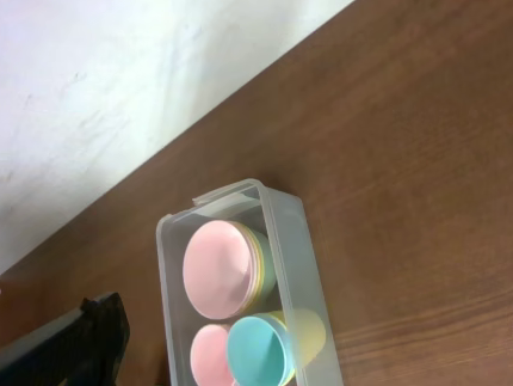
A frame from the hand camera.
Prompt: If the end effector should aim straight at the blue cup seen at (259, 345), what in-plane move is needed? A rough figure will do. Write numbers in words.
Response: left: two inches / down: ten inches

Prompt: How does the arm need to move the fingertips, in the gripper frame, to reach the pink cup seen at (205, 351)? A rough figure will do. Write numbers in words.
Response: left: five inches / down: twelve inches / forward: ten inches

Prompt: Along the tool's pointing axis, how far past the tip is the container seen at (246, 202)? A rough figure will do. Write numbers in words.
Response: fourteen inches

